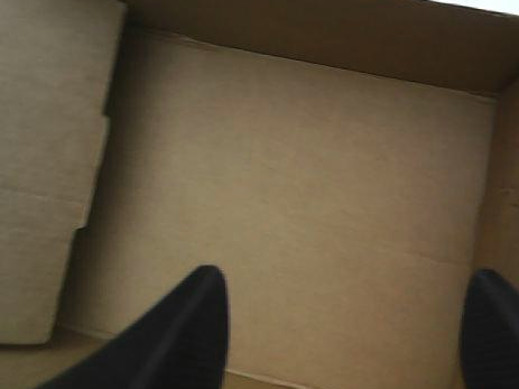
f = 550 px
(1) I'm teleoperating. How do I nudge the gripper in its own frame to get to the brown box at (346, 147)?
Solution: Right 0.2 centimeters, down 2.9 centimeters and forward 19.0 centimeters
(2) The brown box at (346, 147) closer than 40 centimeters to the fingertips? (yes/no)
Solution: Yes
